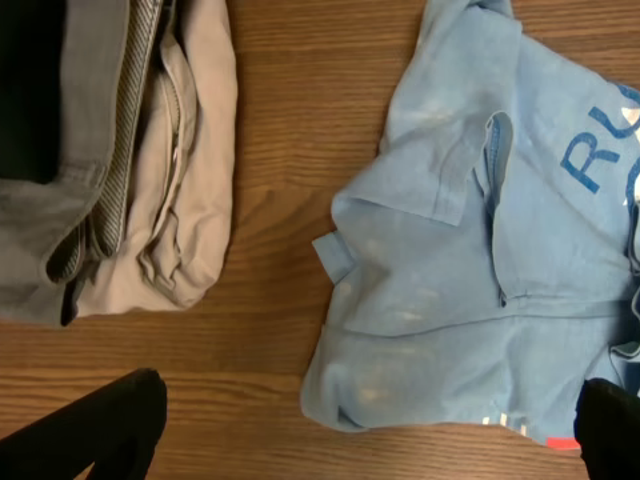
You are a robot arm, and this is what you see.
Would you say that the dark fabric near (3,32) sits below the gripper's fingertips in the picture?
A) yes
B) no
B) no
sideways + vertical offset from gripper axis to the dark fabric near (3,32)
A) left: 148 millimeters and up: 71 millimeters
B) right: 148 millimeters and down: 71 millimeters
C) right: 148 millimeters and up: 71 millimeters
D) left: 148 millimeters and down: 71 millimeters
A) left: 148 millimeters and up: 71 millimeters
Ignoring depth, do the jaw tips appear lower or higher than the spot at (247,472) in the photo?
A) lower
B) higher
B) higher
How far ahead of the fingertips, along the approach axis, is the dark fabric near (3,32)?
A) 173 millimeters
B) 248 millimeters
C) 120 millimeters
C) 120 millimeters
